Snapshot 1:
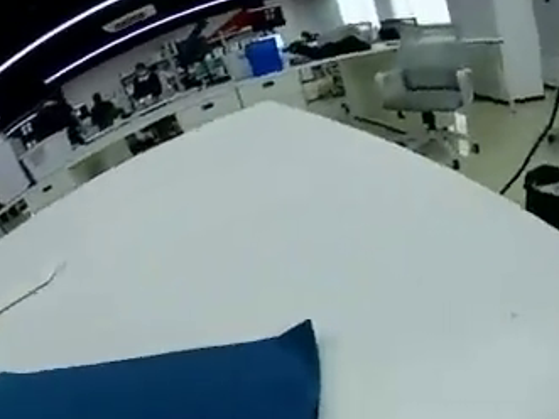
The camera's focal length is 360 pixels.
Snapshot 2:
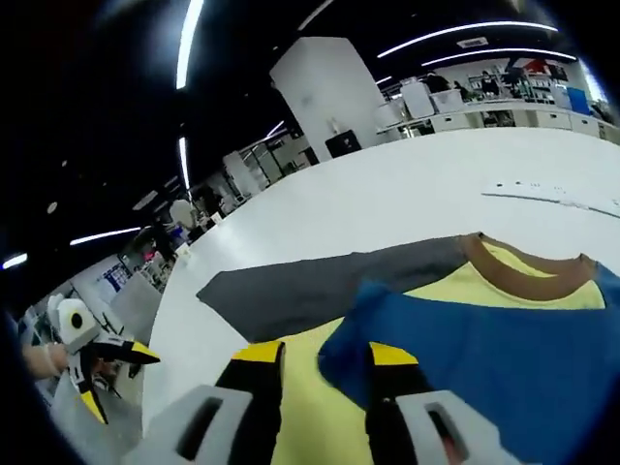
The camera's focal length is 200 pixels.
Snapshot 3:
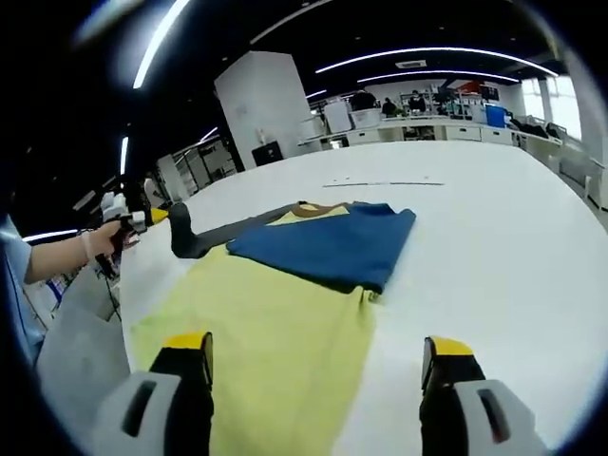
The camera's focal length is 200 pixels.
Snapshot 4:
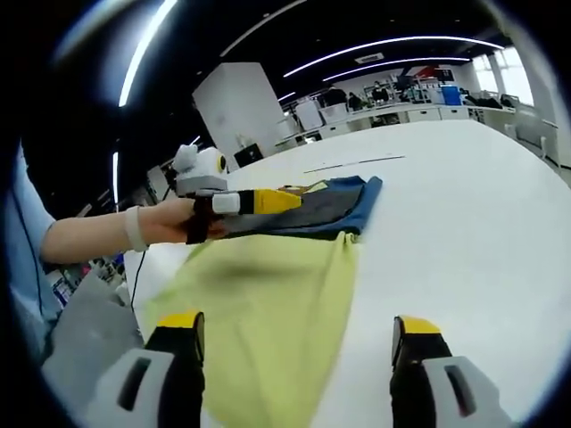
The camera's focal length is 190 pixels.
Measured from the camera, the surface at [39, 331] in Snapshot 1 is 30cm away.
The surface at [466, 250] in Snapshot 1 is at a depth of 22cm.
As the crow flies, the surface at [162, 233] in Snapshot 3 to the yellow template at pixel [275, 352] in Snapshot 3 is 90cm.
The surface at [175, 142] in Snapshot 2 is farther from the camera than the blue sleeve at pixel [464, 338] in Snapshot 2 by 297cm.
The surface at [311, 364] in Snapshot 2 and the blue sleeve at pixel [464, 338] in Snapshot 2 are 11cm apart.
